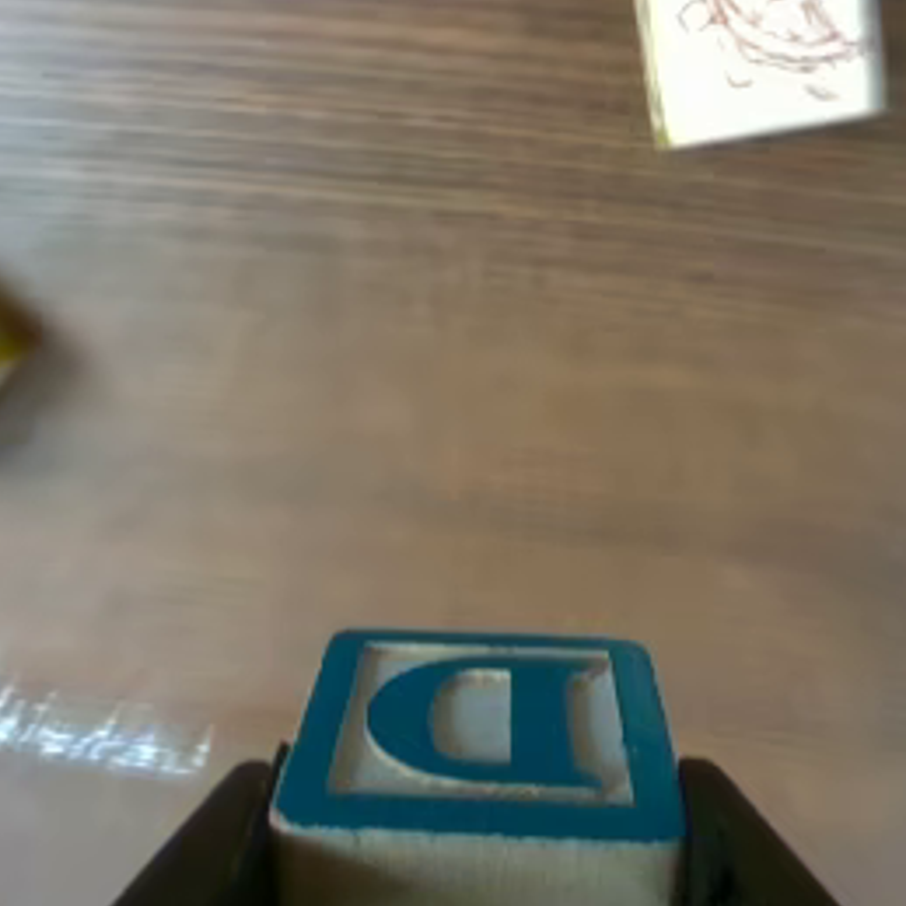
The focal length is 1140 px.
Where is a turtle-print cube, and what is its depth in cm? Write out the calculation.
Position in the image: (760, 29)
Edges: (641, 45), (880, 7)
Span in the image = sqrt((880 - 641)^2 + (45 - 7)^2) = 242 px
Actual span: about 3.6 cm
Depth = focal length * actual span / span in the image = 1140 * 3.6 / 242 = 17.0 cm
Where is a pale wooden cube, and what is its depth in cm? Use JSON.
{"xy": [480, 788], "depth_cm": 7.9}
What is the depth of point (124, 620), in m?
0.226
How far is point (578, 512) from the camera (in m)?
0.218
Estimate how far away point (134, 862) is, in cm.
23.5
